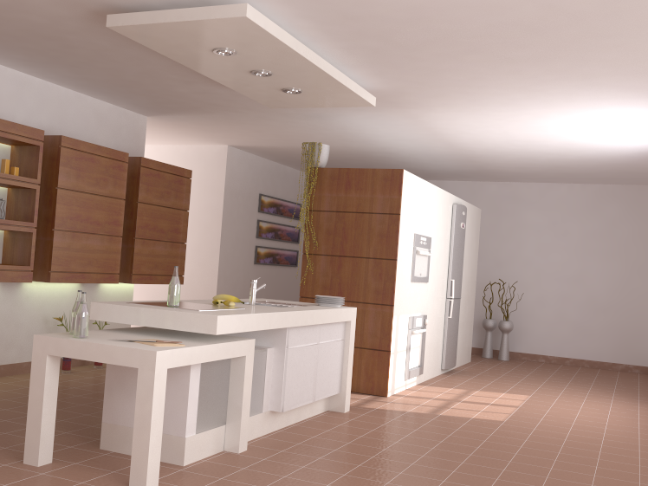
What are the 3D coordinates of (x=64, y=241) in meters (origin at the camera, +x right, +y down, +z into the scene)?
(-2.14, -0.01, 6.25)

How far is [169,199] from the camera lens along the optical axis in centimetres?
764

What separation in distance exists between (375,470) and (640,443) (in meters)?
2.43

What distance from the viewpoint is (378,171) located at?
6.86 metres

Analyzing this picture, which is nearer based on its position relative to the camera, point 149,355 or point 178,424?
point 149,355

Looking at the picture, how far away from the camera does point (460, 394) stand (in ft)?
23.6

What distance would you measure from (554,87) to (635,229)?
5527mm

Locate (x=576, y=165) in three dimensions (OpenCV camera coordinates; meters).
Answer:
(2.96, -0.91, 9.17)

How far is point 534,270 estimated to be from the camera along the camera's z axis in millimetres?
10890

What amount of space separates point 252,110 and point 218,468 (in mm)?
3975

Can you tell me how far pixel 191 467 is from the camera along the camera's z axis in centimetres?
396

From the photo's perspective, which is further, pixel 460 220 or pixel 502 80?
pixel 460 220

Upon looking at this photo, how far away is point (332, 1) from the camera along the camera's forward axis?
408cm

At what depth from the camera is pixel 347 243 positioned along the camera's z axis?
692 cm

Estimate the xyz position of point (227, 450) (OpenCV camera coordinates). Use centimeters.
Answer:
(-55, 119, 436)

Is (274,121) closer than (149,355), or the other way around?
(149,355)

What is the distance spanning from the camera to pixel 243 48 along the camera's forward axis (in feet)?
15.0

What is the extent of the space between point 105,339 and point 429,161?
6.45 meters

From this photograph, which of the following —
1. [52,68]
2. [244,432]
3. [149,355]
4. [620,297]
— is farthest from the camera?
[620,297]

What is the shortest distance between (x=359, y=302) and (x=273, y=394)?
2116 mm

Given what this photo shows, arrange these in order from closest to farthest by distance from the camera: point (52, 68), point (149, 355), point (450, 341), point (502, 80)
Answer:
1. point (149, 355)
2. point (502, 80)
3. point (52, 68)
4. point (450, 341)

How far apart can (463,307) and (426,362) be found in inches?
67.3

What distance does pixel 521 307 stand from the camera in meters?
10.9
